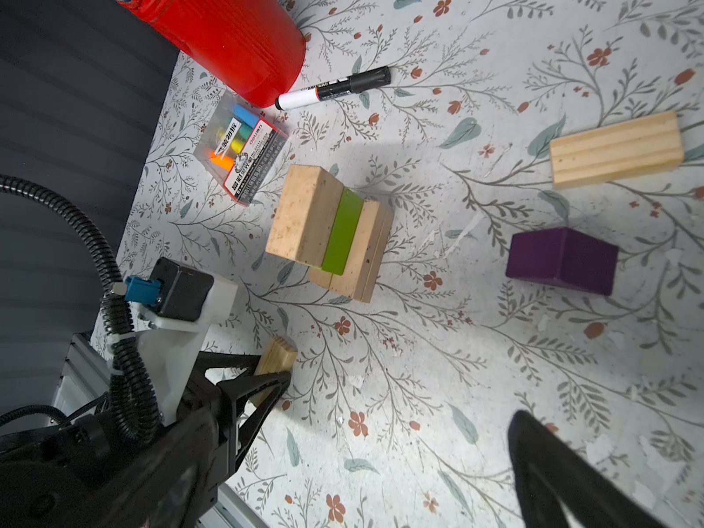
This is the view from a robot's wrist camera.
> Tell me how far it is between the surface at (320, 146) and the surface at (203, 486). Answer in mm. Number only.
293
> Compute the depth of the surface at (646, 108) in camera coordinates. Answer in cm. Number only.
17.6
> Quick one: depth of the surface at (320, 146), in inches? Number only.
12.6
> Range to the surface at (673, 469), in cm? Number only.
14.8
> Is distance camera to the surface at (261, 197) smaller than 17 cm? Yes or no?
No
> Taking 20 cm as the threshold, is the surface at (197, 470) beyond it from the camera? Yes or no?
No
